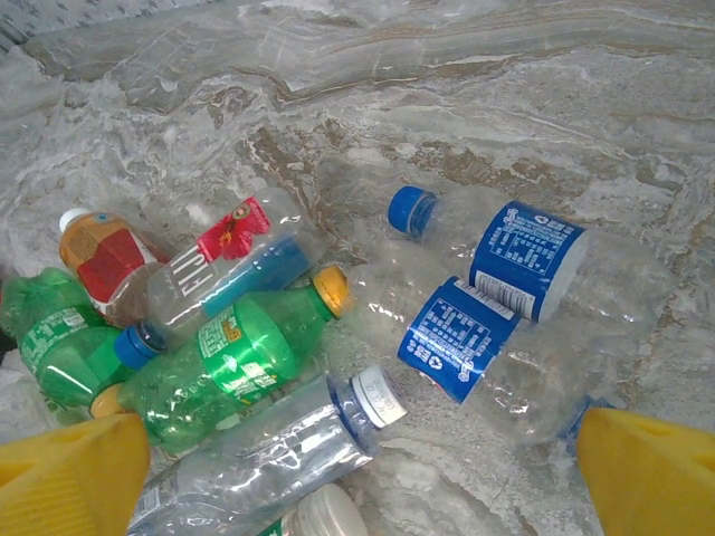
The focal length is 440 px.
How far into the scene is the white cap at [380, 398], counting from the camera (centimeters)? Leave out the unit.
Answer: 23
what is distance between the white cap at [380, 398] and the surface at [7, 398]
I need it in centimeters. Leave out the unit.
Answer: 33
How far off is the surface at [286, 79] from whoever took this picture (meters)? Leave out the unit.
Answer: 0.40
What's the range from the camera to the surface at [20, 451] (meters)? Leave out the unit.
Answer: 0.07
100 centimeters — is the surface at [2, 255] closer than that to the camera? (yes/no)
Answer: Yes
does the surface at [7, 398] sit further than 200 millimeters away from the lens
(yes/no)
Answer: Yes
